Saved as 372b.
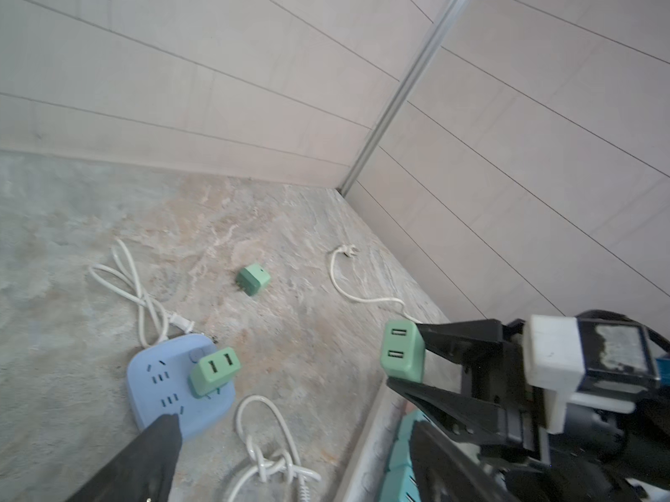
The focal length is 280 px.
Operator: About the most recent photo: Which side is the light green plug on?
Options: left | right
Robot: left
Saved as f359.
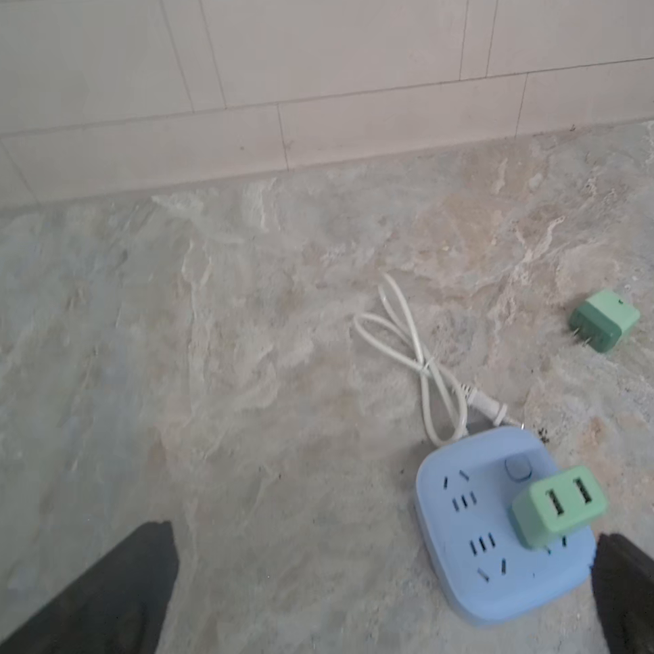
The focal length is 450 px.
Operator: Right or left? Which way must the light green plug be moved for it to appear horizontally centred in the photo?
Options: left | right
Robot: left
